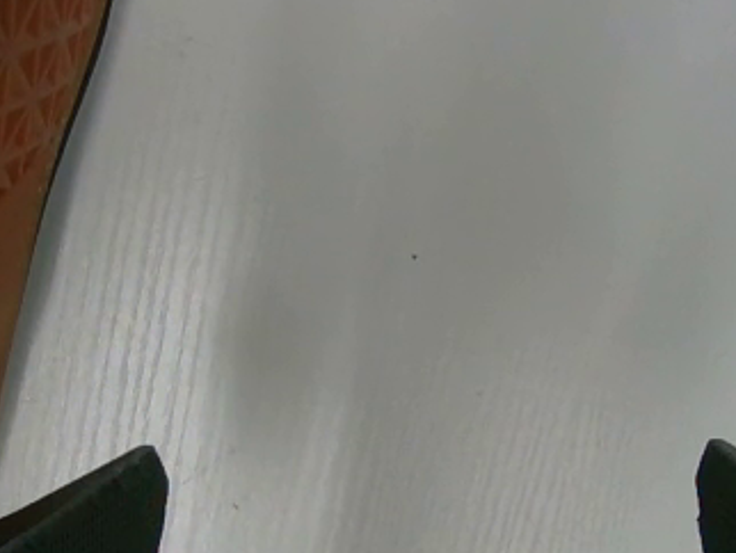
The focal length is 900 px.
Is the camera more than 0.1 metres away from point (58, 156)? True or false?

true

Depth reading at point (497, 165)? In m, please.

around 0.278 metres

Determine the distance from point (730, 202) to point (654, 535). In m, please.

around 0.112 metres

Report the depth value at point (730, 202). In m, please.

around 0.284 metres

